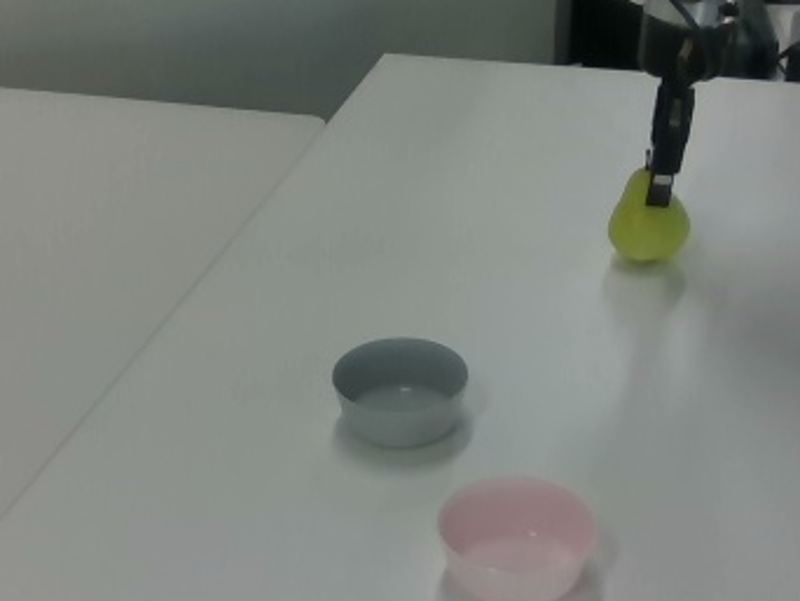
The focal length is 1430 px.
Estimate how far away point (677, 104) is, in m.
1.313
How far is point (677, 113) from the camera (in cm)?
130.6
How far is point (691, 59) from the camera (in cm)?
128.8
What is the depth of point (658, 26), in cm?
130.0
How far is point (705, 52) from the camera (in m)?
1.286
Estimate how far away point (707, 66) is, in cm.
129.5
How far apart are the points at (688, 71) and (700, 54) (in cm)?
1.7
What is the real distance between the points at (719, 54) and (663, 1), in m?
0.076
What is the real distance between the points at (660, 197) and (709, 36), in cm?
15.9
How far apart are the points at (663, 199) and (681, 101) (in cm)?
9.9
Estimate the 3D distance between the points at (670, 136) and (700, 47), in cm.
8.1
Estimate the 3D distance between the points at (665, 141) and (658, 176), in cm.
5.5
